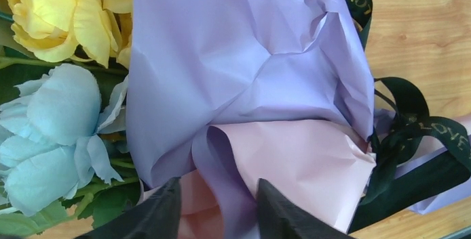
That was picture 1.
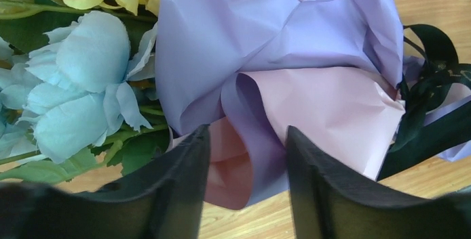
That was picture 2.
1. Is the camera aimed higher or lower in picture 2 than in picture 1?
Lower
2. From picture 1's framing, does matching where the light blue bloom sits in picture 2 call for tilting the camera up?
No
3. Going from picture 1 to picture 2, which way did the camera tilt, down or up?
Down
